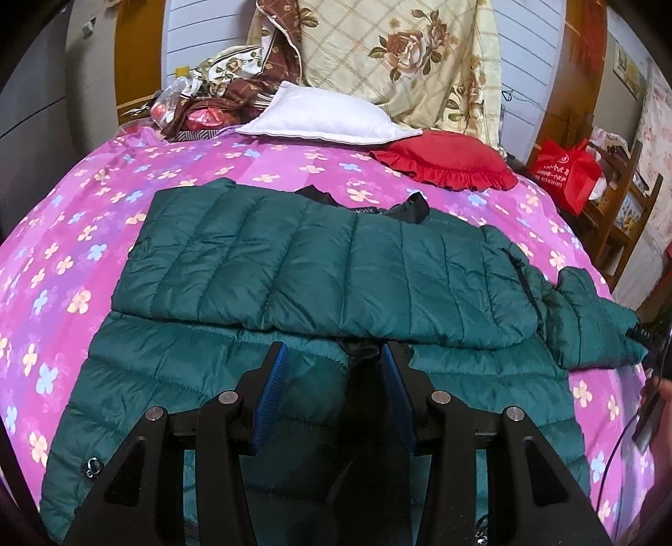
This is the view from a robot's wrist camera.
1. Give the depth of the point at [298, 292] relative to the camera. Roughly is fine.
roughly 17 centimetres
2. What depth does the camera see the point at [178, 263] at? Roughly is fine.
roughly 18 centimetres
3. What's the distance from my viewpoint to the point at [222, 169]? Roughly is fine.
roughly 41 centimetres
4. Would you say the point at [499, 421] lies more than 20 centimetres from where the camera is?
no
